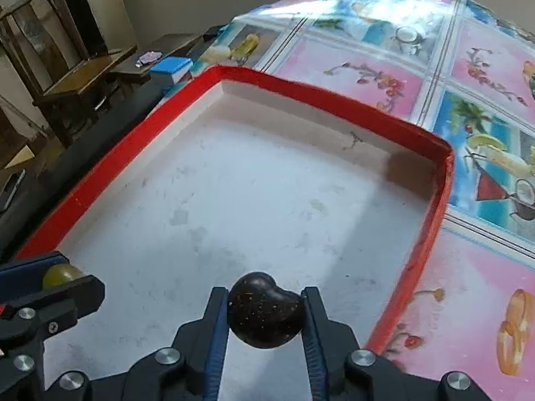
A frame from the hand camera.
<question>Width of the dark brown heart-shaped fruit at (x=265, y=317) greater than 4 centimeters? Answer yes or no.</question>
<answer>no</answer>
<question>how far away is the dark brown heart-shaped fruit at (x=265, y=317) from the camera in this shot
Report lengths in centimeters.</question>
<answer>It's 10.6 centimeters away.</answer>
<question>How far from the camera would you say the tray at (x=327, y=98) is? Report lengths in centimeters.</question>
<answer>About 20.6 centimeters from the camera.</answer>
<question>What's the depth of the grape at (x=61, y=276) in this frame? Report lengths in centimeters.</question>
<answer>Depth: 13.2 centimeters.</answer>
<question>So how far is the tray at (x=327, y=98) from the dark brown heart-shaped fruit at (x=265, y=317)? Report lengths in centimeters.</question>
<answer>My estimate is 16.0 centimeters.</answer>
